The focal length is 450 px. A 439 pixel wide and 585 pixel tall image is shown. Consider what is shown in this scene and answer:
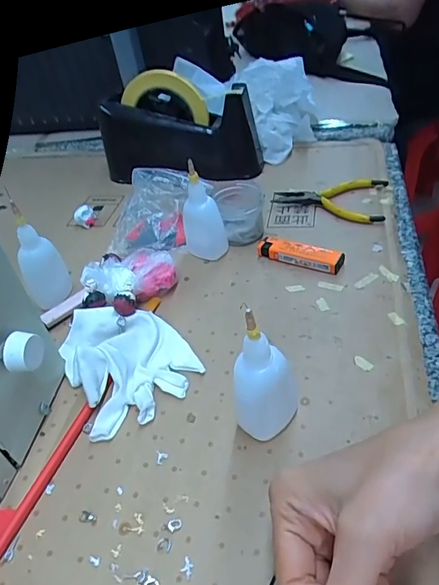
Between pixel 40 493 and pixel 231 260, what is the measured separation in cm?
26.3

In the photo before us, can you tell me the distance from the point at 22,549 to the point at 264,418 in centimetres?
16.4

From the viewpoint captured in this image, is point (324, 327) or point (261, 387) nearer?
point (261, 387)

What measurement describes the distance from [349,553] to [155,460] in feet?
0.50

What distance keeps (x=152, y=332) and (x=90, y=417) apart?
85mm

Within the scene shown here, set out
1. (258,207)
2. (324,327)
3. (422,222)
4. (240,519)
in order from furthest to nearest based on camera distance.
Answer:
(422,222) → (258,207) → (324,327) → (240,519)

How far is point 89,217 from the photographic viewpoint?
1.786 feet

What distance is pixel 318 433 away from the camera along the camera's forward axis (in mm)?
297

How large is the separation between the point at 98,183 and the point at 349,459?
530 mm

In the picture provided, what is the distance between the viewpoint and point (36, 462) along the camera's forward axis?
1.024 feet

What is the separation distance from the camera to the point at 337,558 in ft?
0.59

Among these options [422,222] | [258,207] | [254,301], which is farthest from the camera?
[422,222]

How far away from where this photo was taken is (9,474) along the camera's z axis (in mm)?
298

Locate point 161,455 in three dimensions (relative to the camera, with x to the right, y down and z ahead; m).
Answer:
(-0.039, 0.108, 0.298)

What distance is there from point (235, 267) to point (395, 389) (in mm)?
192

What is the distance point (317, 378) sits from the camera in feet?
1.08

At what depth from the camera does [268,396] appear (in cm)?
27.9

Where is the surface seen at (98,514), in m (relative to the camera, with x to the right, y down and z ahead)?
(-0.074, 0.137, 0.276)

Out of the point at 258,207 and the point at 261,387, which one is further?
the point at 258,207

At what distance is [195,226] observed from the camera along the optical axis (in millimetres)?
440

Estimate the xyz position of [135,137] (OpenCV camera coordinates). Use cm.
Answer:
(-11.3, -20.9, 60.6)

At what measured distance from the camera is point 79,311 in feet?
1.28

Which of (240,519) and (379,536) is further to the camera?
(240,519)
